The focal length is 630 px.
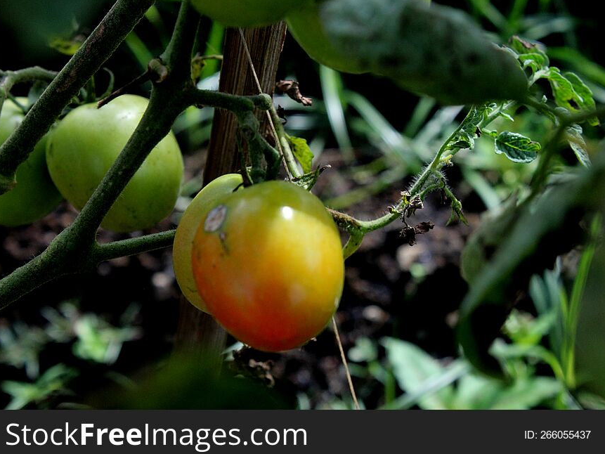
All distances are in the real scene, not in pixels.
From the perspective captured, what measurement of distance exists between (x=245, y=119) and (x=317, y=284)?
106 mm

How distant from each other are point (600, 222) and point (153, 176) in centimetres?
44

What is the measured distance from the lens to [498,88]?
9.7 inches

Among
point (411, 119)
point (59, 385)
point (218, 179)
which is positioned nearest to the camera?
point (218, 179)

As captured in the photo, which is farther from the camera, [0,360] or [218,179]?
[0,360]

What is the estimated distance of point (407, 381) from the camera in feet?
4.44

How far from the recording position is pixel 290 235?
0.32m

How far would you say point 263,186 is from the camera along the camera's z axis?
0.33m

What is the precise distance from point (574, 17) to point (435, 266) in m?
1.20

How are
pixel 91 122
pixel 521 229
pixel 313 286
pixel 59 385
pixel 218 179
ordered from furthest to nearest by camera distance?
1. pixel 59 385
2. pixel 91 122
3. pixel 218 179
4. pixel 313 286
5. pixel 521 229

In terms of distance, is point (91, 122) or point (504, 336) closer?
point (91, 122)

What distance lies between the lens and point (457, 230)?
1.70m

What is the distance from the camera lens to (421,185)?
46 cm

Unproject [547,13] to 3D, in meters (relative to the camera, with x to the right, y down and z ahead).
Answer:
(0.88, -0.77, 2.25)

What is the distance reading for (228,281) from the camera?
32 centimetres

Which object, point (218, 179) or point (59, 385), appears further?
point (59, 385)

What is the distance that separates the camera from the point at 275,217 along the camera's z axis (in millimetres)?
318

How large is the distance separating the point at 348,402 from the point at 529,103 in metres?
1.26

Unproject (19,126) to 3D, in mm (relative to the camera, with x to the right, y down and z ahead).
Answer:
(-214, -76, 473)

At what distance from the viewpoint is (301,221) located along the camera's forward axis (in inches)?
12.6

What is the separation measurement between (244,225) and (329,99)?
1652 mm

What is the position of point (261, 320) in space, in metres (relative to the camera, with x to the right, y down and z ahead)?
(-0.02, 0.05, 0.32)
